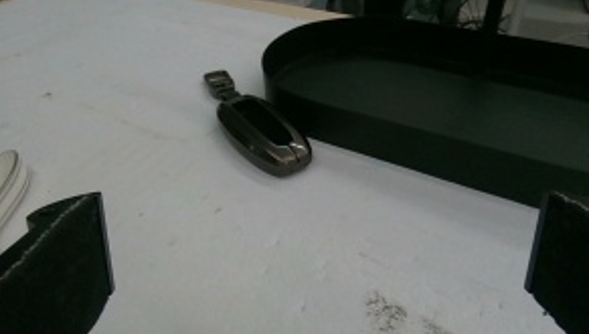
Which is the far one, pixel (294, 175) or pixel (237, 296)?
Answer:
Pixel (294, 175).
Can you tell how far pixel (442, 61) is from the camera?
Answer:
37.9 cm.
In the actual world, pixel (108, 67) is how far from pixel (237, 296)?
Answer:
28.8 cm.
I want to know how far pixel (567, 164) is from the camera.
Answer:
27.7 cm.
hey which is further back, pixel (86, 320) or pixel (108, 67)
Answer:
Pixel (108, 67).
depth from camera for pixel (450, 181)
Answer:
26.5 cm.
